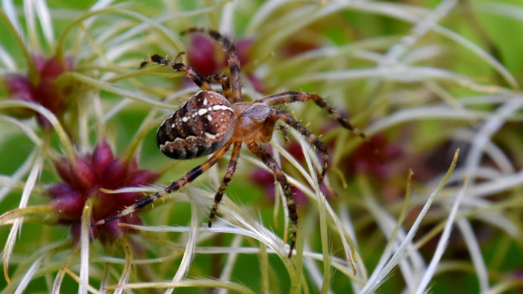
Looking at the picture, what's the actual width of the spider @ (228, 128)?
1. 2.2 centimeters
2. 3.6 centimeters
1. 2.2 centimeters
